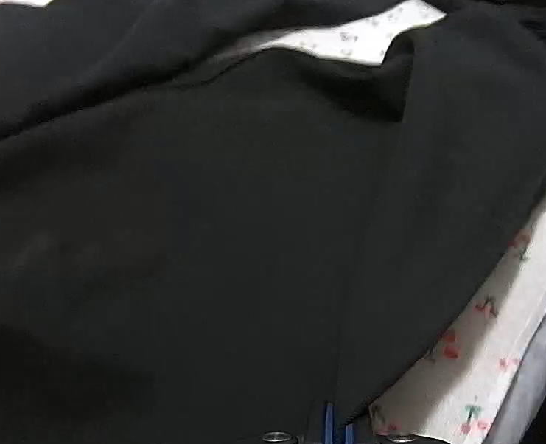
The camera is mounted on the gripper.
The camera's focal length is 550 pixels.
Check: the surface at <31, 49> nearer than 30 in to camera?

Yes

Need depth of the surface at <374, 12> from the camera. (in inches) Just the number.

17.7

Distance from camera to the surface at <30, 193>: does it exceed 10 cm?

Yes

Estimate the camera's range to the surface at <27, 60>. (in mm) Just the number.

296

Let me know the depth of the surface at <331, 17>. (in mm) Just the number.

415

